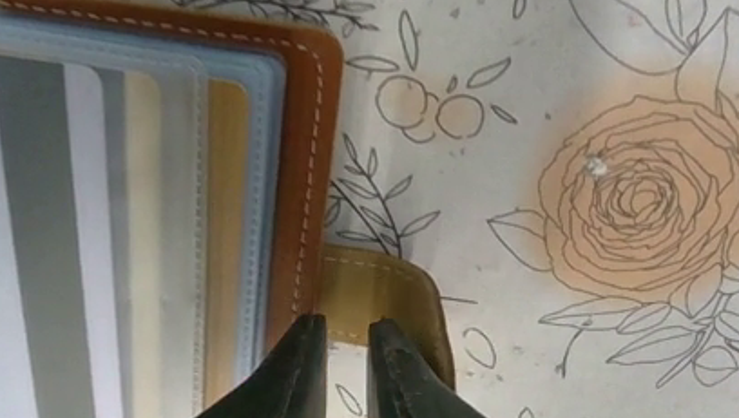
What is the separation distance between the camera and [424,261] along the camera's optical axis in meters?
0.151

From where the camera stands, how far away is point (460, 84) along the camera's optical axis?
13.6 centimetres

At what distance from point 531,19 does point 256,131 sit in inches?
1.96

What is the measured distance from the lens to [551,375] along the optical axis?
0.162 metres

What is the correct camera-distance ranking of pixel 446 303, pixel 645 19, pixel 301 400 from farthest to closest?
pixel 446 303
pixel 645 19
pixel 301 400

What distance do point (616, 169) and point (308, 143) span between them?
0.181ft

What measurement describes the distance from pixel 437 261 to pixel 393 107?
3.2 centimetres

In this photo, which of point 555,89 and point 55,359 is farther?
point 55,359

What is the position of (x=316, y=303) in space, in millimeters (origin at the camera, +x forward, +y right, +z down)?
(153, -11, 19)

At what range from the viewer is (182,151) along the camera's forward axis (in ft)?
0.455

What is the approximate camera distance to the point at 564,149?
140 mm

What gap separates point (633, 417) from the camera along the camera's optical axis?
166 mm

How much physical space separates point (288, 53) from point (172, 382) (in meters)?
0.075

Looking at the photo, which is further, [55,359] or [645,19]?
[55,359]

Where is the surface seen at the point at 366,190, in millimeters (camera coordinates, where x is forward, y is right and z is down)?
(145, -1, -3)

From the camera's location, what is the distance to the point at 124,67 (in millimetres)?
133

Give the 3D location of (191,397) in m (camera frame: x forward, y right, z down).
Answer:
(0.164, -0.038, 0.040)

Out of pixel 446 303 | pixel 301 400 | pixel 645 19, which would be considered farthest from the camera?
pixel 446 303

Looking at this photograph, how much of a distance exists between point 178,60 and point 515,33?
5.6 centimetres

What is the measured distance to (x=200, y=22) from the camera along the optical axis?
13.2 cm

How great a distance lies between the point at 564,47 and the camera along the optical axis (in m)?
0.132

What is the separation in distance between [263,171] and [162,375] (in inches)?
2.09

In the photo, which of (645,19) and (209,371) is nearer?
(645,19)
